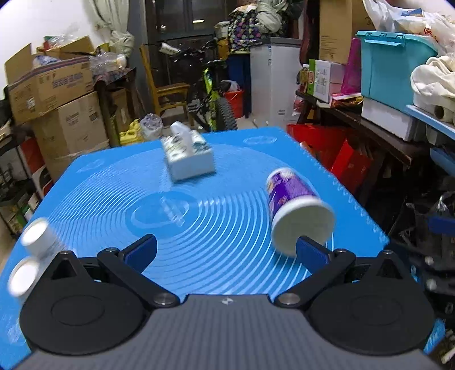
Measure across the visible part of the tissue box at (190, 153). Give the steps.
Actual size ≈ 9.2 cm
Endpoints: (166, 160), (211, 149)
Size in the image = √((211 − 166)² + (160 − 149)²) = 46 px
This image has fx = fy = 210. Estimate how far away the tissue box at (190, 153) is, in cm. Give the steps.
Depth = focal length × actual size / size in the image = 210 × 9.2 / 46 = 42.0 cm
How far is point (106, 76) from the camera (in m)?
1.045
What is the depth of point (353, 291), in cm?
5.5
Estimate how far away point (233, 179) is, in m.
0.414
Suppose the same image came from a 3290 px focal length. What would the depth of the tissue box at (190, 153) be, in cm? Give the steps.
Depth = focal length × actual size / size in the image = 3290 × 9.2 / 46 = 658.0 cm
